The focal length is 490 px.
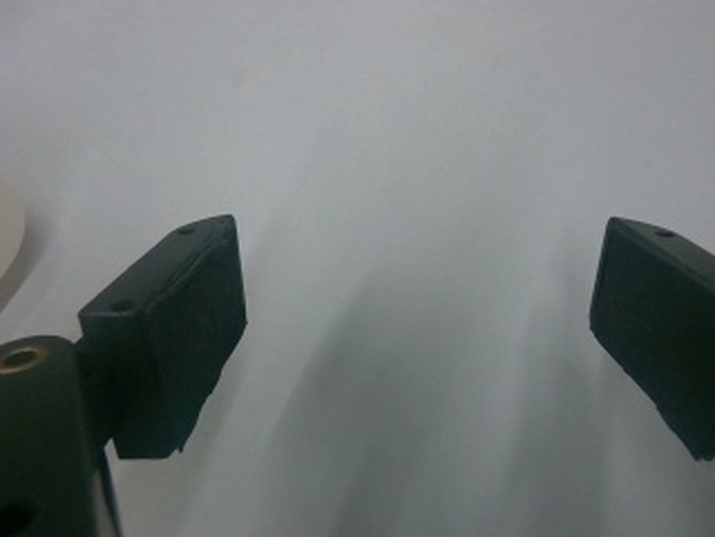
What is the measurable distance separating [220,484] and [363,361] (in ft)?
0.137

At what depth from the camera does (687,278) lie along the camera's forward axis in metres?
0.074

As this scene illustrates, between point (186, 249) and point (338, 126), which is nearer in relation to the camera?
point (186, 249)

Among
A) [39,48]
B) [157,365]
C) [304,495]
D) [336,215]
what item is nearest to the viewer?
[157,365]

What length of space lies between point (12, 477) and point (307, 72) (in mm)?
145

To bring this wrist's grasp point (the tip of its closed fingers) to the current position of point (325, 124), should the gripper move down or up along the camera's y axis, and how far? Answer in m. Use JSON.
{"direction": "up", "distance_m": 0.041}

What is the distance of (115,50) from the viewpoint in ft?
0.624

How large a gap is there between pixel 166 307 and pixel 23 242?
0.106 meters

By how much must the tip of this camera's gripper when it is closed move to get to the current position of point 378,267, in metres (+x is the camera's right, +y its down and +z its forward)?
(-0.006, 0.004, 0.020)

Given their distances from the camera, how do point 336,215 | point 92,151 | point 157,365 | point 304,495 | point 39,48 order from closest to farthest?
point 157,365
point 304,495
point 336,215
point 92,151
point 39,48

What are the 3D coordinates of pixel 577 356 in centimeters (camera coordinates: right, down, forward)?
(5.1, 2.0, 10.8)

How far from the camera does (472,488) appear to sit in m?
0.100

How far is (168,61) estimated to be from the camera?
18.1 cm

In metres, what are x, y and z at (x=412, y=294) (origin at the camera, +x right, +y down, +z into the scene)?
(0.014, 0.007, 0.123)

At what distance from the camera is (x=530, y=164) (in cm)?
13.4

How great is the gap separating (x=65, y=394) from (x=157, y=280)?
2.2 centimetres

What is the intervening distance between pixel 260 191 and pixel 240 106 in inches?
1.46

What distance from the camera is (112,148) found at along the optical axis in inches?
6.52

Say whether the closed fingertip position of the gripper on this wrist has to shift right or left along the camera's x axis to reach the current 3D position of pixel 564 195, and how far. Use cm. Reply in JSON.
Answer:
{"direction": "right", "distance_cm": 4.4}

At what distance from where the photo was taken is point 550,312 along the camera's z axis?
114 millimetres

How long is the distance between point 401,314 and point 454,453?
0.035 meters

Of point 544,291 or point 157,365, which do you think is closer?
point 157,365

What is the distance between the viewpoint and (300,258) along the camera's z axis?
133 mm

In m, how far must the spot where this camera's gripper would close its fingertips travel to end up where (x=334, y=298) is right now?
0.028

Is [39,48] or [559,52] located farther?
[39,48]

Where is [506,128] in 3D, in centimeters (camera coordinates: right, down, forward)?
(4.4, -4.1, 14.1)

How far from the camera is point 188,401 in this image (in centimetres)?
8.3
